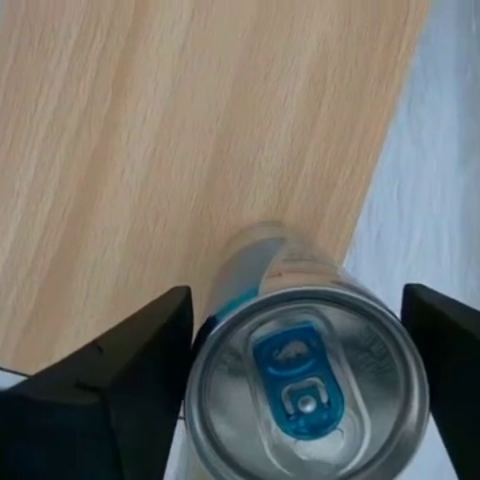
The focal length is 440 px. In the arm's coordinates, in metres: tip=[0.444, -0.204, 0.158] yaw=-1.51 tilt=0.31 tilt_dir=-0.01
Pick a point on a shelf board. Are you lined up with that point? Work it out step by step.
Shelf board: at (167, 159)
Going straight down, the gripper lands at: (299, 315)
Error right in the image ≈ -0.052 m
Error up in the image ≈ 0.053 m
Image right, in the arm's axes = (cos(yaw), sin(yaw)) = (cos(-1.51), sin(-1.51)) = (0.061, -0.998)
Image up, in the arm's axes = (-sin(yaw), cos(yaw)) = (0.998, 0.061)
Move = error right · image right + error up · image up = -0.052 · (0.061, -0.998) + 0.053 · (0.998, 0.061) = (0.050, 0.055) m
Target = tip + move = (0.444, -0.204) + (0.050, 0.055) = (0.494, -0.149) m
Distance to move = √(0.050² + 0.055²) = 0.074 m
Lined up (within 0.02 m)? 0.074 ≥ 0.02, so no
